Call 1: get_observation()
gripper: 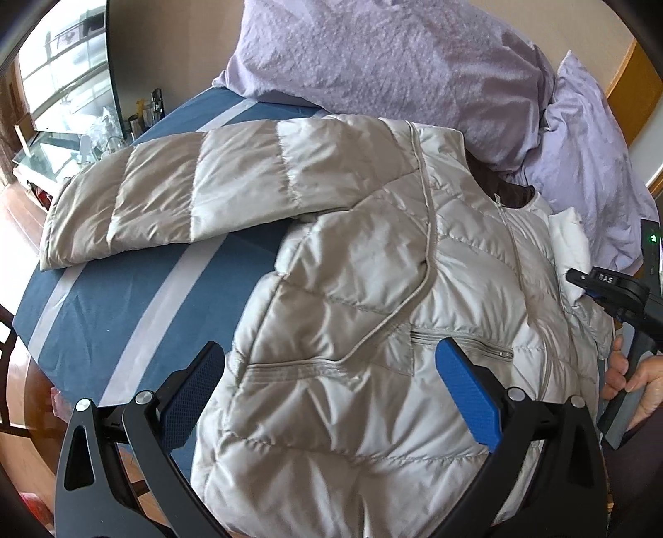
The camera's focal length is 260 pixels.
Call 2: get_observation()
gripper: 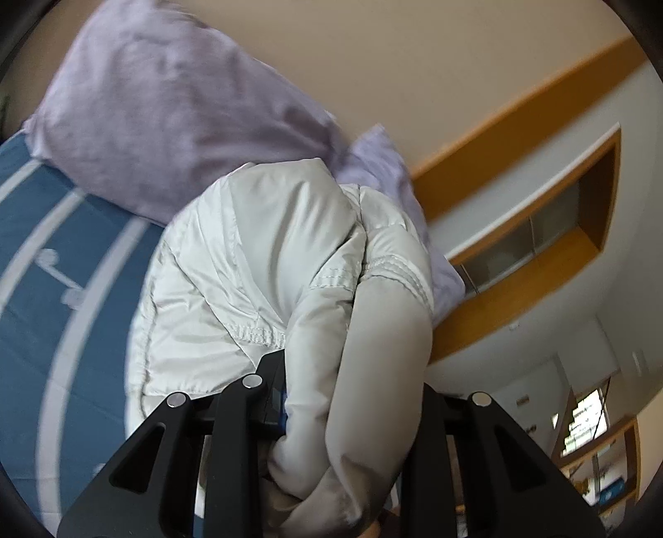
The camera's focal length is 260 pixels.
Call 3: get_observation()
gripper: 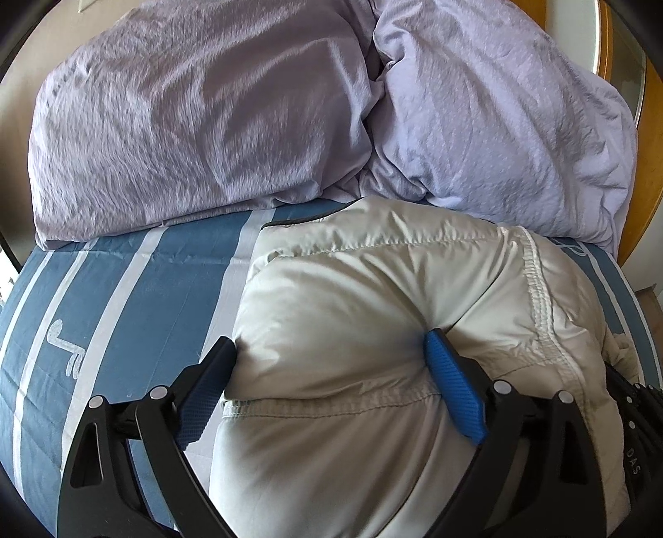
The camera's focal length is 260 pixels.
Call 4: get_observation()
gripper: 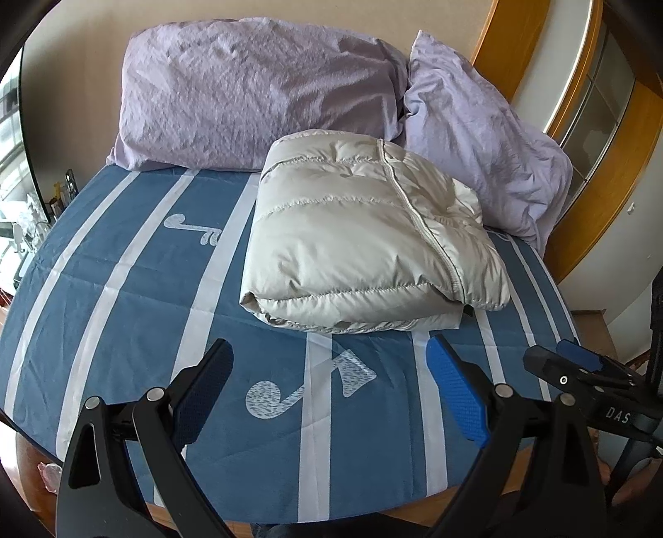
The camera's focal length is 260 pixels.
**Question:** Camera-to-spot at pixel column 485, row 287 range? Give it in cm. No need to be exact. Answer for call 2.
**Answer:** 162 cm

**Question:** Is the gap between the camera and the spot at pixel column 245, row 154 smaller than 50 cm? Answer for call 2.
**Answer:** yes

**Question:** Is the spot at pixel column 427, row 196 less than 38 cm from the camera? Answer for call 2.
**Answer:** no

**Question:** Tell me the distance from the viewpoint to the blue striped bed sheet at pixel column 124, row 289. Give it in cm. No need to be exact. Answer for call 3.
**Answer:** 20 cm

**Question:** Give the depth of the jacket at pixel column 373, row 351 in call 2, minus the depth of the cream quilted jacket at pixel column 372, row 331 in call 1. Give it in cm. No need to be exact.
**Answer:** -9 cm

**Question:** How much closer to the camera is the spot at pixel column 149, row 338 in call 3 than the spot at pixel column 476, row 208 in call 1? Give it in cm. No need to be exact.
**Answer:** 12 cm

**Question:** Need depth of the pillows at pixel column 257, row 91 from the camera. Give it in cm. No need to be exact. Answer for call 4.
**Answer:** 34 cm

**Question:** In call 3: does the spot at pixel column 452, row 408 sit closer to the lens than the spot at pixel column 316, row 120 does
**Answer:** yes

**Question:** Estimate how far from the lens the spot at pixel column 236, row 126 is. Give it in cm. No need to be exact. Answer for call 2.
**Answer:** 31 cm

